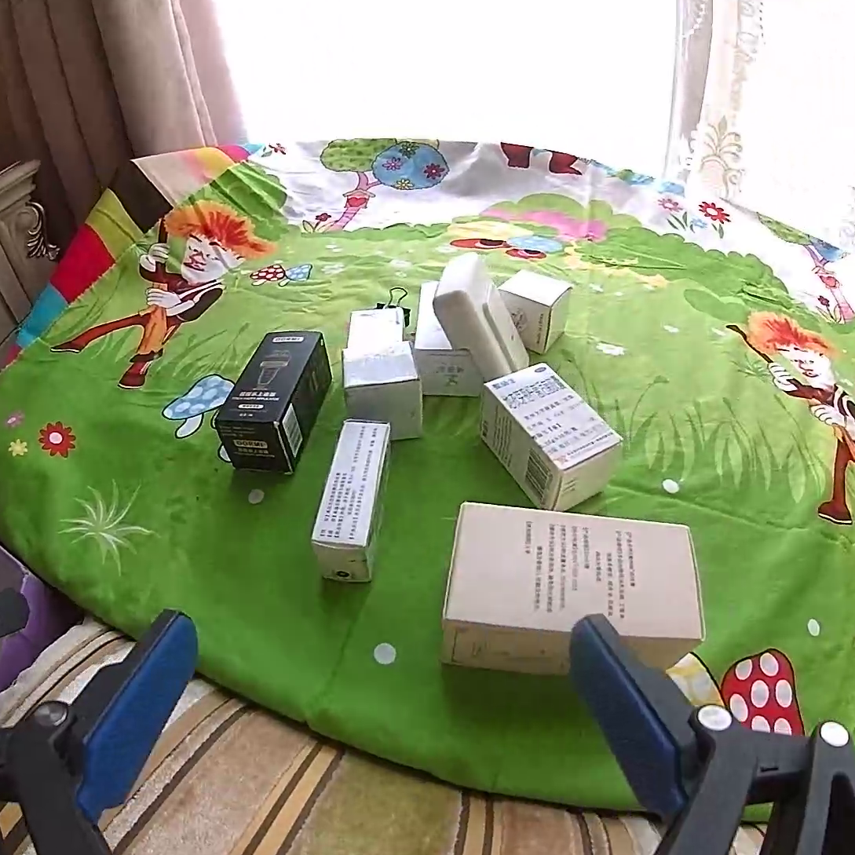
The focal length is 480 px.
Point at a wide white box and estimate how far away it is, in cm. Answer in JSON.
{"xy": [544, 433], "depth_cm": 21.6}
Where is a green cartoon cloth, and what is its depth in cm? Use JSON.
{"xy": [793, 401], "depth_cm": 26.9}
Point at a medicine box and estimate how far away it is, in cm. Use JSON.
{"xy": [535, 298], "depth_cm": 29.0}
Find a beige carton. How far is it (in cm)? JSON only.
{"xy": [527, 575], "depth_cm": 16.1}
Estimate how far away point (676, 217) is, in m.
0.43
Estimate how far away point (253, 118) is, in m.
0.56
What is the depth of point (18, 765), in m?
0.05
